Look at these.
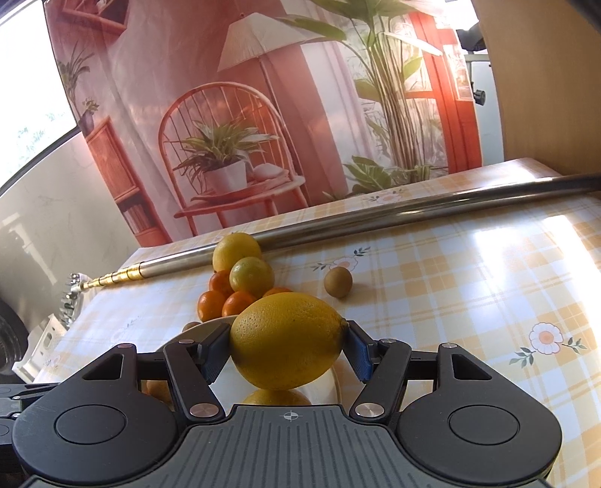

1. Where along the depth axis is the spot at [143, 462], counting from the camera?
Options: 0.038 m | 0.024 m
0.038 m
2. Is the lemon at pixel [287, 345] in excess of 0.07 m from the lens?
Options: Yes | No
Yes
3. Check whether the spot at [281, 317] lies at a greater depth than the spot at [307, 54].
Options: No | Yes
No
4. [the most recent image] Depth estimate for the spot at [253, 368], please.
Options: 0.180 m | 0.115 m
0.115 m
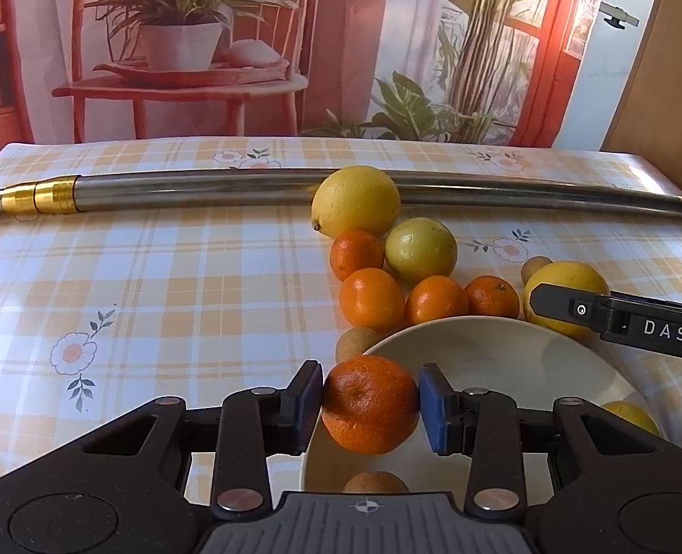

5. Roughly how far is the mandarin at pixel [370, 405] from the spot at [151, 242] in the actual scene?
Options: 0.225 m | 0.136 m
0.225 m
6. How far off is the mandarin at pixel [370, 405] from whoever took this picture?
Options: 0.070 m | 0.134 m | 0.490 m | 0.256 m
0.134 m
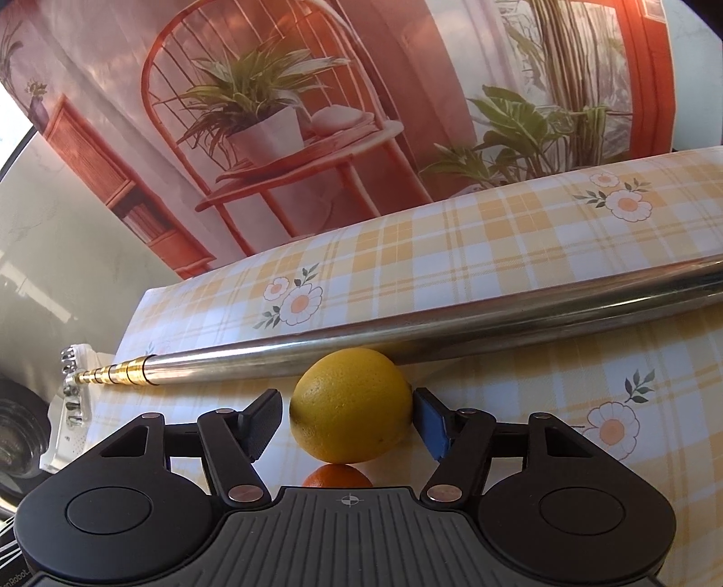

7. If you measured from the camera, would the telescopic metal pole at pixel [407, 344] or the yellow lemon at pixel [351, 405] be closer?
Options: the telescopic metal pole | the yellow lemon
the yellow lemon
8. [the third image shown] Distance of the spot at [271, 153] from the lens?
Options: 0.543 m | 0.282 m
0.543 m
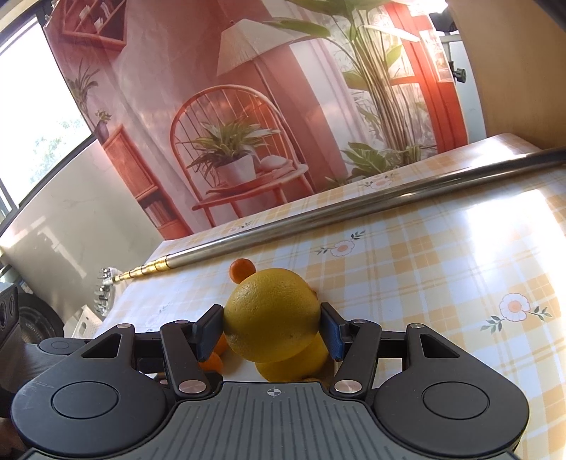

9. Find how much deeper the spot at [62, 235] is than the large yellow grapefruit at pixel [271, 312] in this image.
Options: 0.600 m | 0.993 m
0.993 m
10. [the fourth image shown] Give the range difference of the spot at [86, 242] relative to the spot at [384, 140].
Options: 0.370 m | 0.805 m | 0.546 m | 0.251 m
0.546 m
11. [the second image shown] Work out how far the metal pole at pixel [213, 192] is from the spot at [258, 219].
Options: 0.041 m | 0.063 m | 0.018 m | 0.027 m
0.041 m
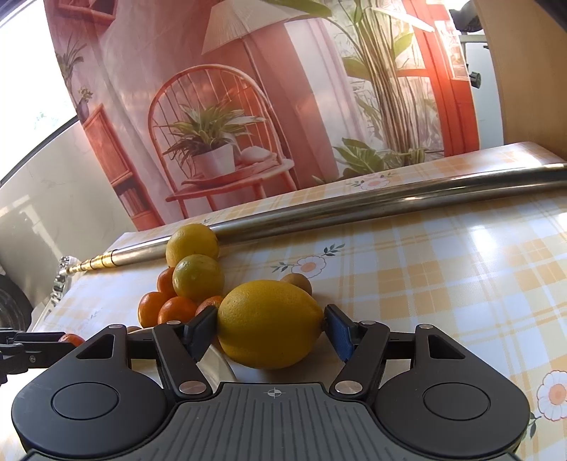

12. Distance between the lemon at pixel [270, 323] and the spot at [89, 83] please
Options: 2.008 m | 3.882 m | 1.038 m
1.038 m
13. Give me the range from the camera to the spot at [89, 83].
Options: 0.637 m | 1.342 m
0.637 m
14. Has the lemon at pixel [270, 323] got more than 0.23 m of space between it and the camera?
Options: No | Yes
No
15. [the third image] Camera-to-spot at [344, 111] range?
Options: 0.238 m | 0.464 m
0.464 m
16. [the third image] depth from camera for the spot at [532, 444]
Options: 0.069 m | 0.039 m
0.069 m
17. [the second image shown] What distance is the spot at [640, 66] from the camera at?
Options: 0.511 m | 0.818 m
0.511 m
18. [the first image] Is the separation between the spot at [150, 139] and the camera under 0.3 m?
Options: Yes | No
No
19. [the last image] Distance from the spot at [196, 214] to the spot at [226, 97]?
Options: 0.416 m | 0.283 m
0.416 m
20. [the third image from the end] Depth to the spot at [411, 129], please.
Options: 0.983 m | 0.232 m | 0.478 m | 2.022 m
0.478 m
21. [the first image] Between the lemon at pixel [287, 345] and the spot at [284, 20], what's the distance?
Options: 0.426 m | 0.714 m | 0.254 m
0.714 m
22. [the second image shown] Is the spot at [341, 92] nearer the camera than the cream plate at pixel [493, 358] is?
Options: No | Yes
No
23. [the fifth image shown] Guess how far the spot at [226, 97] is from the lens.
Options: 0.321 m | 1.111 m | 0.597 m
0.597 m
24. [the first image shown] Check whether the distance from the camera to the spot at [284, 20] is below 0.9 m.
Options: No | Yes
Yes
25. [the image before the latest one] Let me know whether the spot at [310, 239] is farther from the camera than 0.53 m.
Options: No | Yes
No
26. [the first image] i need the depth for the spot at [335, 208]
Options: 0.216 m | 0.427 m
0.427 m
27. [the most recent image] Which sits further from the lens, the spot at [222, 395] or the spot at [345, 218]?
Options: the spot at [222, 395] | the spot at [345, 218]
the spot at [345, 218]
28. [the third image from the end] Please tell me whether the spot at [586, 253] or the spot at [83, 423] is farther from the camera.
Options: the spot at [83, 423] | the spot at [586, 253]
the spot at [83, 423]
